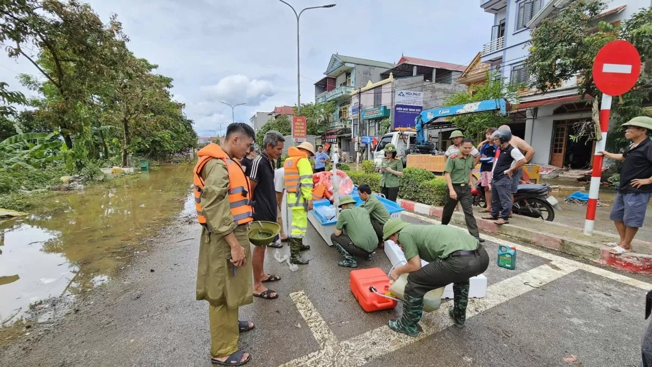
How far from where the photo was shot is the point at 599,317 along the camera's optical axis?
2.56 m

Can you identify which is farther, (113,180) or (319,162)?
(113,180)

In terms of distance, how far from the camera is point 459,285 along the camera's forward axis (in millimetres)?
2408

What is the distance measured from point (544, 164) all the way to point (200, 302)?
1632 cm

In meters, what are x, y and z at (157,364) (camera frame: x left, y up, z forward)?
(1.26, -1.36, 2.14)

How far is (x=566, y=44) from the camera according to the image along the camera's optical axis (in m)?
9.12

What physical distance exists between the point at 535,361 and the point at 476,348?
38cm

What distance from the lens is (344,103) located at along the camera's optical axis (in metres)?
33.6

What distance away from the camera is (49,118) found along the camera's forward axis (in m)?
6.19

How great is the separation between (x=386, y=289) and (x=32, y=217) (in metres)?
8.82

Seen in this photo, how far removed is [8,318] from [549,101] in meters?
16.9

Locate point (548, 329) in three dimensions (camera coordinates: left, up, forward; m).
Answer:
(-1.88, -1.24, 2.42)

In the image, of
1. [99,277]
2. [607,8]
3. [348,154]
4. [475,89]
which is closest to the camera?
[99,277]

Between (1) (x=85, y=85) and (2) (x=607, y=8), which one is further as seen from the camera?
(2) (x=607, y=8)

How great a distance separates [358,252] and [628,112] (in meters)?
11.0

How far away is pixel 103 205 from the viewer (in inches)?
327

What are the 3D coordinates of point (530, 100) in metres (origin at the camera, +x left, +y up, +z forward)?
(-10.33, 4.18, 14.45)

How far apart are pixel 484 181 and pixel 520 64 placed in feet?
44.2

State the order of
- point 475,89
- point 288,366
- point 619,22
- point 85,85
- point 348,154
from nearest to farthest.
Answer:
point 288,366 < point 85,85 < point 619,22 < point 475,89 < point 348,154

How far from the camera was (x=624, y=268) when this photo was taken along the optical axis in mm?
3453

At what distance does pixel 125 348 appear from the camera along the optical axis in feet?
7.67

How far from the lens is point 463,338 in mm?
2352

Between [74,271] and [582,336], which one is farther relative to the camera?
[74,271]
